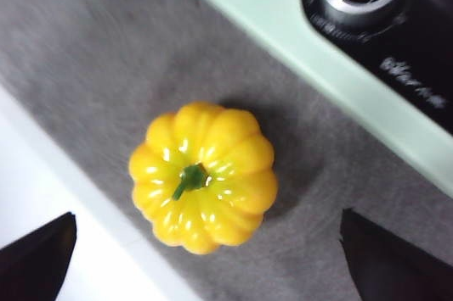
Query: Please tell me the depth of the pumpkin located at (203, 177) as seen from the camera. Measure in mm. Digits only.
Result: 194
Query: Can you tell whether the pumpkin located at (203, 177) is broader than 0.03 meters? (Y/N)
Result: Y
